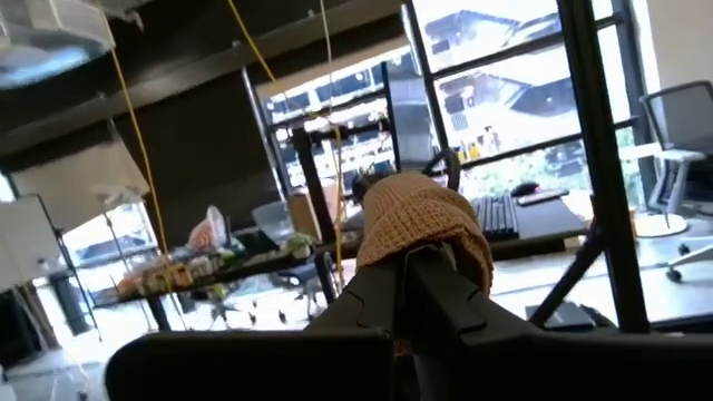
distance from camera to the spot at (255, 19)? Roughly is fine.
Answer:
309 centimetres
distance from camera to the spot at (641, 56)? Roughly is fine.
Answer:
256 centimetres
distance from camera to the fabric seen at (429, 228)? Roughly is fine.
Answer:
10 centimetres
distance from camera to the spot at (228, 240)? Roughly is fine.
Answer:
305 centimetres
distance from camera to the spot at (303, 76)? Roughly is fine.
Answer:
324 centimetres
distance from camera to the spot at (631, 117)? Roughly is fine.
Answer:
273 centimetres
